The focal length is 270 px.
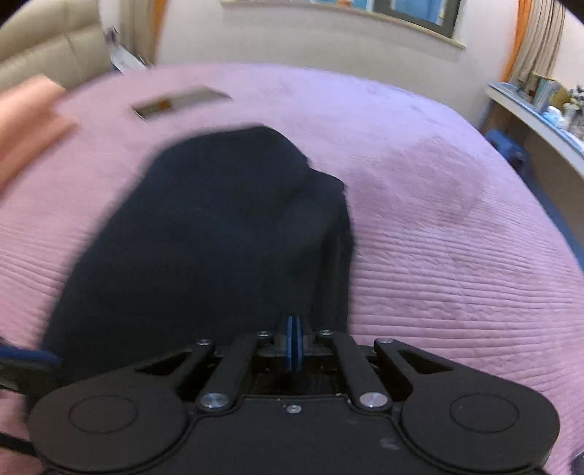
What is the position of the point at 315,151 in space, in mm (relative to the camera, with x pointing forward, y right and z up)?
(461, 37, 189)

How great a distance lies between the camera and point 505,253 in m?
0.352

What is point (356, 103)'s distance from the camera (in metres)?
0.704

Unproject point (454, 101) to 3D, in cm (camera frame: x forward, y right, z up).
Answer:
(148.1, 115.4, 112.8)

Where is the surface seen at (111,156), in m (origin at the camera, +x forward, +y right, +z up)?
(0.408, -0.352, 0.194)

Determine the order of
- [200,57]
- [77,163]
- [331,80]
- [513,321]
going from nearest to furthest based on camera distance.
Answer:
[513,321]
[77,163]
[331,80]
[200,57]

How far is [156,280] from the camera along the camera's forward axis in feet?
0.495

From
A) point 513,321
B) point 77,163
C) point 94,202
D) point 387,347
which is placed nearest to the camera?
point 387,347

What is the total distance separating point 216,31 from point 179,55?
0.325 metres

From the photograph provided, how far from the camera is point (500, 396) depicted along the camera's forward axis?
4.5cm

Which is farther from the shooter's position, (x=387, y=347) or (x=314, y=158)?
(x=314, y=158)

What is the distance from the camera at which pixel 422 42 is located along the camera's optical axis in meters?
1.249

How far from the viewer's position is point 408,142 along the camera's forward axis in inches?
22.02

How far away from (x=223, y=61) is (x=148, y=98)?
3.988 ft

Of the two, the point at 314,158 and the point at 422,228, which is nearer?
the point at 422,228

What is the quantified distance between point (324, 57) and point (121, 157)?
5.309ft

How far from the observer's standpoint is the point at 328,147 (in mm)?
479

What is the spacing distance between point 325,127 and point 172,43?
5.773 ft

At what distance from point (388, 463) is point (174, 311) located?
0.142 meters

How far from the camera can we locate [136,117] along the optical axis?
529mm

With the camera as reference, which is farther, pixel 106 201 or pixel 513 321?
pixel 106 201

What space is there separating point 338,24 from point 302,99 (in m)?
1.265

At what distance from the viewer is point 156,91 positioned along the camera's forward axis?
2.250ft
